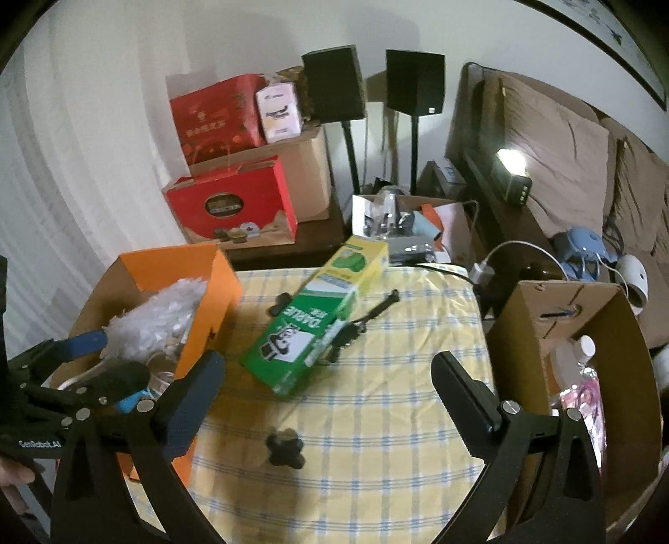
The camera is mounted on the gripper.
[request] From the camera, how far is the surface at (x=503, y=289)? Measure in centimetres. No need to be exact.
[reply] about 45 cm
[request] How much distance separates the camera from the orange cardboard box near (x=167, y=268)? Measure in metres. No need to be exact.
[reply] about 0.35 m
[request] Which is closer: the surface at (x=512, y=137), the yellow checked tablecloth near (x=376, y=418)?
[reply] the yellow checked tablecloth near (x=376, y=418)
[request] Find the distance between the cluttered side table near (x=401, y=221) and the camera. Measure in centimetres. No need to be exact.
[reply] about 64 cm
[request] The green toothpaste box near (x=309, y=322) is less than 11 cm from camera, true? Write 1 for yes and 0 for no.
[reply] 0
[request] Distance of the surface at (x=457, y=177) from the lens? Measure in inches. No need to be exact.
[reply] about 30 in
